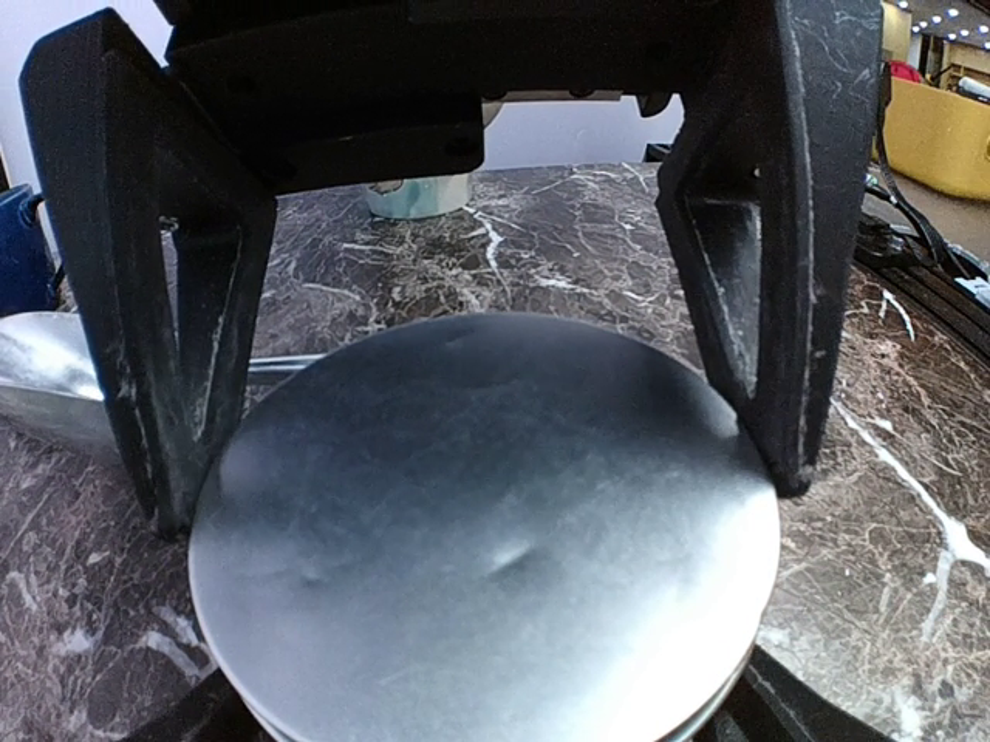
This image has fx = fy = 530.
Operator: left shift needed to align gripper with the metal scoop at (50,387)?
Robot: Yes
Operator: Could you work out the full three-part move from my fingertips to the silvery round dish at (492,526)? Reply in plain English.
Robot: Go 0.1 centimeters to the left, 4.4 centimeters up and 1.3 centimeters back.
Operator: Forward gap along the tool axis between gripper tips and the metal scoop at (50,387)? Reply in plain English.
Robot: Around 4.2 centimeters forward.
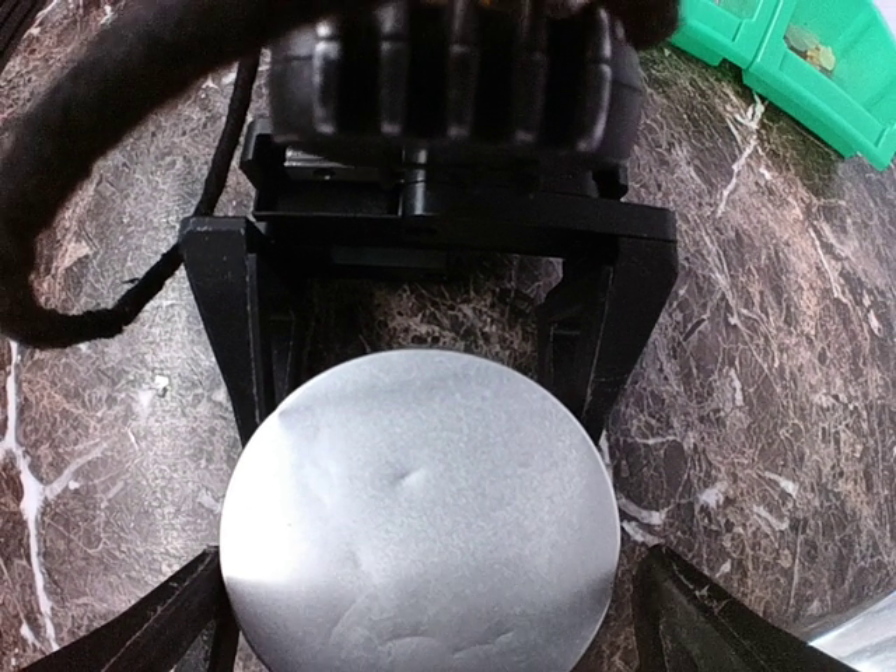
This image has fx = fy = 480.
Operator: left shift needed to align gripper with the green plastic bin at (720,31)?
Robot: No
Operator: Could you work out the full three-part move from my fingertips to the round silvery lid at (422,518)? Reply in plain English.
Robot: Go 0.3 centimeters to the left, 2.0 centimeters up and 0.1 centimeters forward.
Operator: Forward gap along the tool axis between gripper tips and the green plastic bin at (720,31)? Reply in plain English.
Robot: Around 20.0 centimeters forward.
